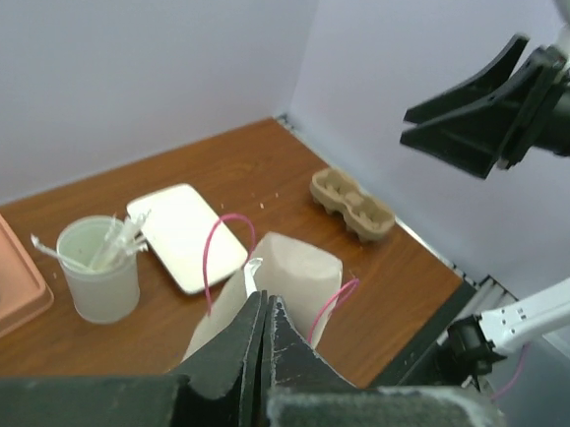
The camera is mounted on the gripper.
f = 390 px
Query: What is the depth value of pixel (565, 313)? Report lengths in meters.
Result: 0.54
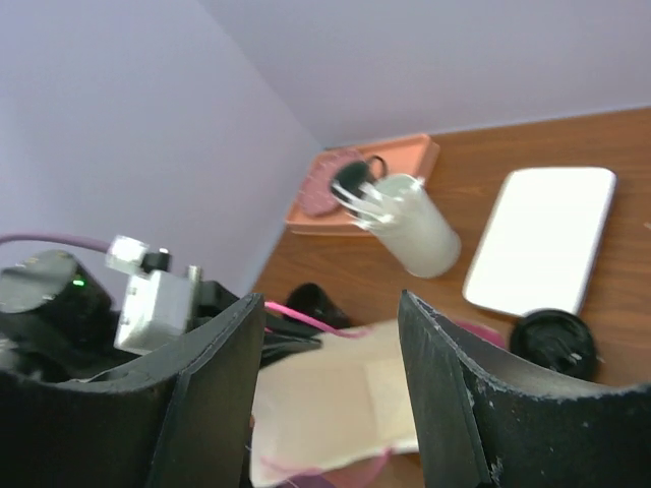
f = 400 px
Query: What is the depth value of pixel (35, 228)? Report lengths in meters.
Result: 0.68
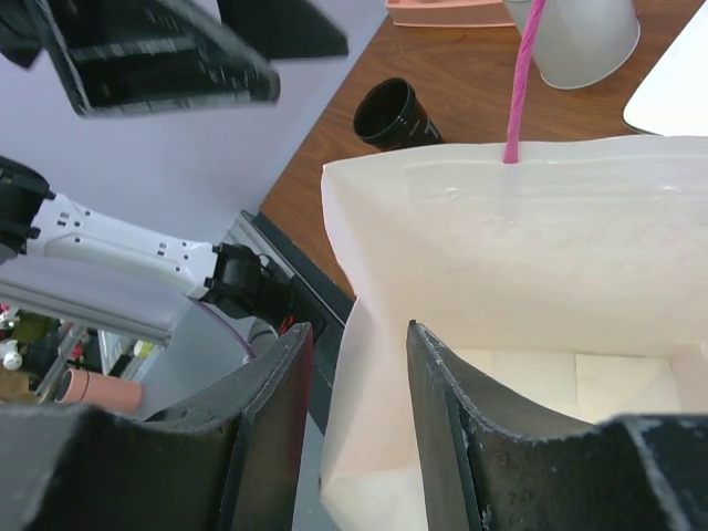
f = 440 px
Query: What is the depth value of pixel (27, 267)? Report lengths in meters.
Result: 0.70
